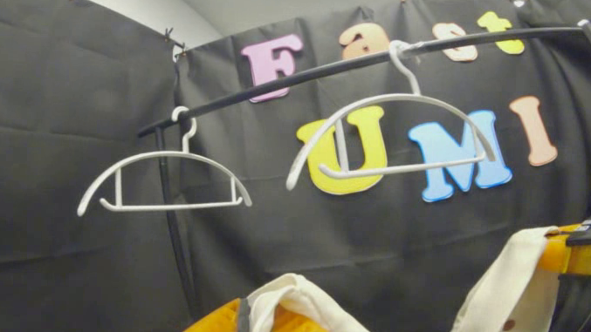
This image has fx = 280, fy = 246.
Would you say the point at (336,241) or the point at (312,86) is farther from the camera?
The point at (312,86).

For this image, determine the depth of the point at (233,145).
39.5 inches.

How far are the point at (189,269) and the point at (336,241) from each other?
20.2 inches.

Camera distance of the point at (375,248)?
32.1 inches.

